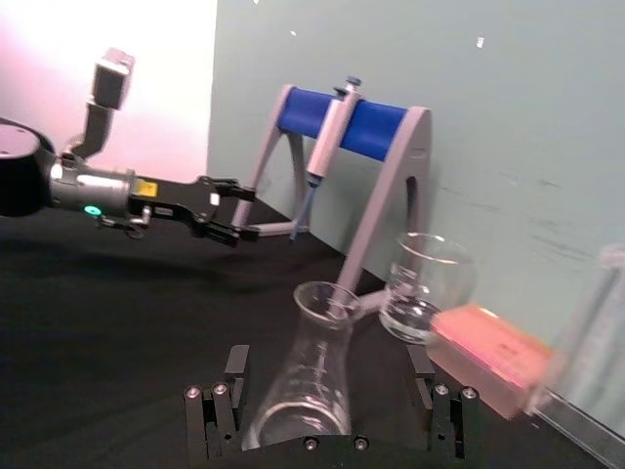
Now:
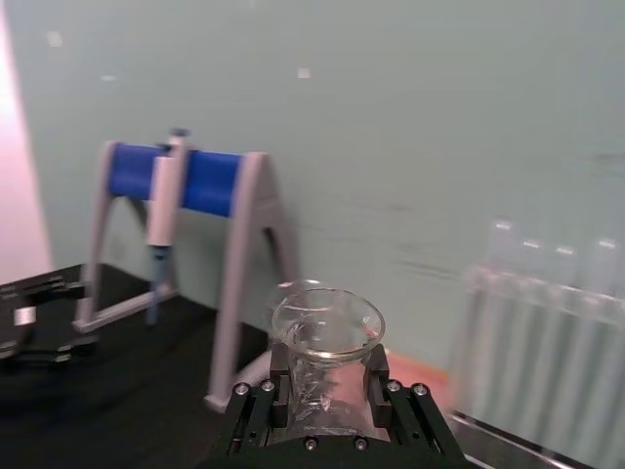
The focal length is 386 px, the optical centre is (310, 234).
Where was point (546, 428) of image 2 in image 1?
out of view
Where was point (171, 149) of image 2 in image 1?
[345, 94]
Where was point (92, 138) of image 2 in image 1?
[266, 84]
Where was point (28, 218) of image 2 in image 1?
[199, 146]
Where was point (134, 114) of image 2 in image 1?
[308, 67]
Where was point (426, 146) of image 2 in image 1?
[593, 124]
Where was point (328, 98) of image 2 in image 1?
[499, 67]
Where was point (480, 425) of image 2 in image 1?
[579, 410]
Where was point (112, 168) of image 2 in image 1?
[286, 107]
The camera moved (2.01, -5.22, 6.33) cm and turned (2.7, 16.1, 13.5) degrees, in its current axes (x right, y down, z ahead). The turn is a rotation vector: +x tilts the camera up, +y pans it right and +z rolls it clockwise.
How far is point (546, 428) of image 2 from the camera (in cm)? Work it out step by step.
Match in image 1: out of view, so can't triangulate
Depth ≈ 37.5 cm
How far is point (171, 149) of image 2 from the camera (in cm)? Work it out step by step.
Match in image 1: (345, 94)
Lens distortion: small
With the camera's turn undone = (345, 94) rotated by (-2.7, -16.1, -13.5) degrees = (205, 119)
Shift in x = 205 − 171 = 34 px
Pixels from centre = 205 − 310 = -105 px
Depth = (focal length × move right − pixels from centre × move ahead) / shift = (386 × 2.01 − (-105) × 6.33) / 34 = (775.86 − (-664.65)) / 34 = 1440.51 / 34 = 42.4 cm
